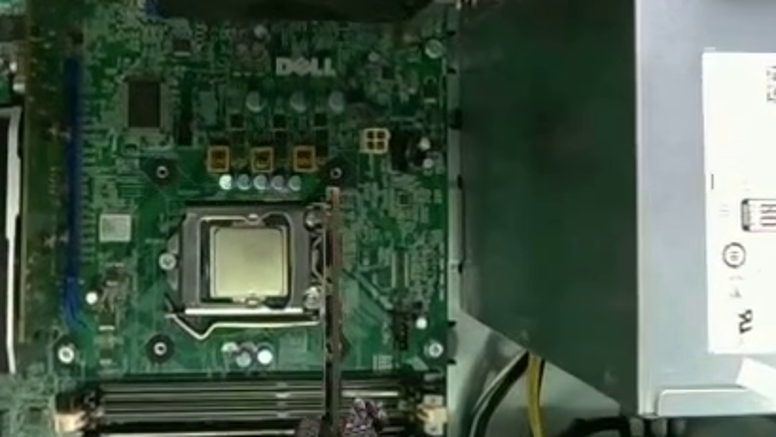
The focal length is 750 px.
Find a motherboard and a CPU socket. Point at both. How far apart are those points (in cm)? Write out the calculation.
Motherboard: pixel (116, 182), depth ~ 32.1 cm
CPU socket: pixel (250, 258), depth ~ 31.9 cm
Difference in the image plane ~ 6.6 cm
Depth difference = 32.1 - 31.9 = 0.2 cm
Total distance = sqrt(difference in the image plane**2 + depth difference**2) = sqrt(6.6**2 + 0.2**2) = 6.6 cm
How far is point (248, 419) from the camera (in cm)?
31.9
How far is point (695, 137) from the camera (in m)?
0.193
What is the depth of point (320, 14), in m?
0.277
